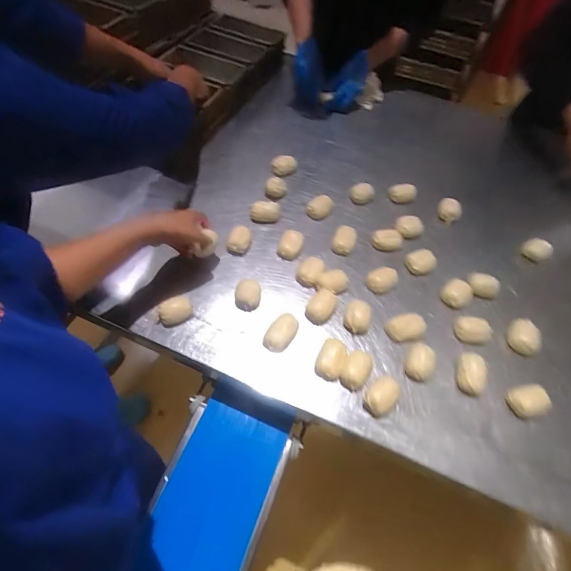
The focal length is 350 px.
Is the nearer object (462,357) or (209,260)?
(462,357)

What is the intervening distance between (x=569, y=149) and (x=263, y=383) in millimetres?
821

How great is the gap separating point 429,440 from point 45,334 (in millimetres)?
513

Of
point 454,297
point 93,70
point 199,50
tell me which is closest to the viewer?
point 454,297

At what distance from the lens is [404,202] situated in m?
0.792

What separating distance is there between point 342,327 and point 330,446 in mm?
599

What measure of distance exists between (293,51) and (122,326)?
1.016 metres

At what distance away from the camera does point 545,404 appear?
0.535 metres

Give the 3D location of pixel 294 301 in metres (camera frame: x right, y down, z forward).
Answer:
(0.015, 0.028, 0.631)

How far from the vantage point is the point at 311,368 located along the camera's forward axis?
580 mm

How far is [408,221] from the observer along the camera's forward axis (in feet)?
2.401

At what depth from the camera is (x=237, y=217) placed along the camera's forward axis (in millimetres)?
748

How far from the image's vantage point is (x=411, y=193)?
2.558 feet

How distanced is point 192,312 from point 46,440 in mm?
387

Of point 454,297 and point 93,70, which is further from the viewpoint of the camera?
point 93,70

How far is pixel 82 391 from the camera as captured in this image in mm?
270

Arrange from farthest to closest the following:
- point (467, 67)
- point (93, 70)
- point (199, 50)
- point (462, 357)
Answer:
point (467, 67) > point (199, 50) > point (93, 70) > point (462, 357)

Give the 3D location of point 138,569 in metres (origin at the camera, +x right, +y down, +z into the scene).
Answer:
(-0.203, 0.392, 0.486)

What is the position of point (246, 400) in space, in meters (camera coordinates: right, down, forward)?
(-0.065, 0.193, 0.590)

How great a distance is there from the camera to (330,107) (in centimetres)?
100.6

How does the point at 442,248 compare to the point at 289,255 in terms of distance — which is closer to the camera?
the point at 289,255

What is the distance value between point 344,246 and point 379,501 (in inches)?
32.44

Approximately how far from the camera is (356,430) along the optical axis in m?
0.527
